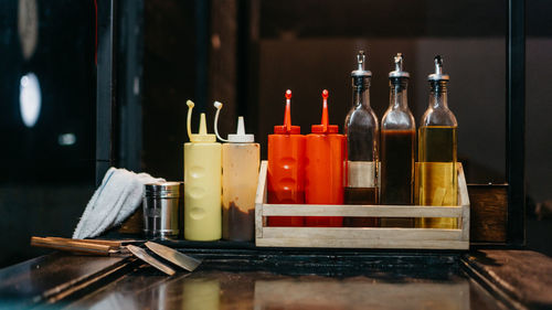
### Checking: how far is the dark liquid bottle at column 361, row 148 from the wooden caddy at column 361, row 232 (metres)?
approx. 0.16 m

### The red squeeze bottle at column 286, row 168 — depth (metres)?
approx. 1.32 m

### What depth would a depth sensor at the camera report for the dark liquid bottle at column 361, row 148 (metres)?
approx. 1.34 m

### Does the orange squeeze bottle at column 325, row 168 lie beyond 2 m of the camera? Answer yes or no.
no

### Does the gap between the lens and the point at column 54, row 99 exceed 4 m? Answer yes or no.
no

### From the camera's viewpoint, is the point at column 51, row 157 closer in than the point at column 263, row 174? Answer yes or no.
no

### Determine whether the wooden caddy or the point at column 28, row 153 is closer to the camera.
the wooden caddy

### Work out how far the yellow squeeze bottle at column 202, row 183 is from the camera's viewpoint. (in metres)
approx. 1.34 m

